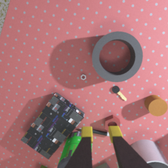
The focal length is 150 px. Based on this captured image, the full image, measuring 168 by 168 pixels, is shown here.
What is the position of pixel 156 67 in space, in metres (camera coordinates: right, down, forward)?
(0.177, -0.040, 0.350)

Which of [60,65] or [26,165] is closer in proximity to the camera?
[60,65]

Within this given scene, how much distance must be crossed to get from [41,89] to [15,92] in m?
0.075

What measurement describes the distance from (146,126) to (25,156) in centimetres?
36.9

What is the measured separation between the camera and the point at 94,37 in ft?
1.144

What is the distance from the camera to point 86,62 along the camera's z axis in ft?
1.196

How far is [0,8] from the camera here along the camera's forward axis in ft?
3.389

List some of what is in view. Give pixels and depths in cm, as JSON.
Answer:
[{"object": "mug", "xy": [151, 153], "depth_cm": 34.3}, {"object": "key", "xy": [118, 91], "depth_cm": 37.0}, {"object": "pen", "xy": [99, 132], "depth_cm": 39.5}, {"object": "nut", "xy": [81, 77], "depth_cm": 36.7}, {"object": "cylinder", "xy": [155, 105], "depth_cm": 33.9}, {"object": "box", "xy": [53, 126], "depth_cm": 37.9}]

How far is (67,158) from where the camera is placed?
0.309 meters

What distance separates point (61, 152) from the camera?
43.3 cm

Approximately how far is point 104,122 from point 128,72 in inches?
6.30

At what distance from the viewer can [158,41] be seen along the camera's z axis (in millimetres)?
337

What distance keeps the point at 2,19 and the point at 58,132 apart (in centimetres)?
103.3

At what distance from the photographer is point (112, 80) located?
32.0 centimetres

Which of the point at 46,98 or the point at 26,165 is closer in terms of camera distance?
the point at 46,98

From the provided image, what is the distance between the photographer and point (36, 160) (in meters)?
0.449

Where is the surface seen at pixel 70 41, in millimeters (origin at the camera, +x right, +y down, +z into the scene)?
(-32, -103, 356)

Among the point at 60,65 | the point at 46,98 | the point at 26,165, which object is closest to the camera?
the point at 60,65
